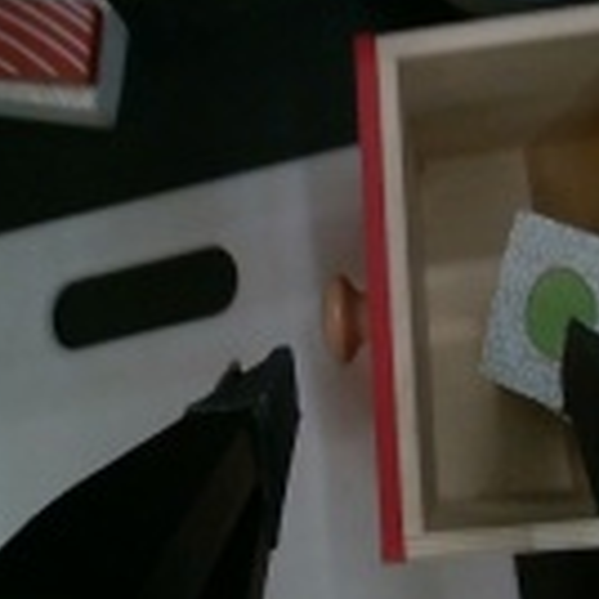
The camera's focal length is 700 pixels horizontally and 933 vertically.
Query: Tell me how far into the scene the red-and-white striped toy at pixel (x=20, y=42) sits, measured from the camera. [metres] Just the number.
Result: 0.328
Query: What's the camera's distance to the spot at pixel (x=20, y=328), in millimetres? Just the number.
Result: 335
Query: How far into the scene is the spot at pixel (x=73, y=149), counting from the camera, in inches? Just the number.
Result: 13.5
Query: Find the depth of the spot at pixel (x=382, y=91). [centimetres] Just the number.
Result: 21.8
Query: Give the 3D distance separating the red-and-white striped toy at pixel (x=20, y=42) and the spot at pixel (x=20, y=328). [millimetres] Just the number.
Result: 96
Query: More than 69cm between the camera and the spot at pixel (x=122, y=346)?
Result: No
